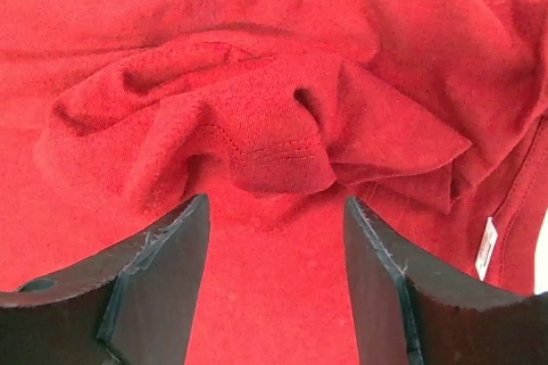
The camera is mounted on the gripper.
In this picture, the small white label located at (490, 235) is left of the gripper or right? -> Right
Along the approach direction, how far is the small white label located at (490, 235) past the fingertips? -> About 3.3 cm
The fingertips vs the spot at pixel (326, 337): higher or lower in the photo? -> Higher
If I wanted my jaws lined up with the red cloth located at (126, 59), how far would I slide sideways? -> Left: 6.3 cm
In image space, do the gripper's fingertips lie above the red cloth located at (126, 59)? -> No
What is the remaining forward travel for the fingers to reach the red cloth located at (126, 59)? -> About 6.5 cm
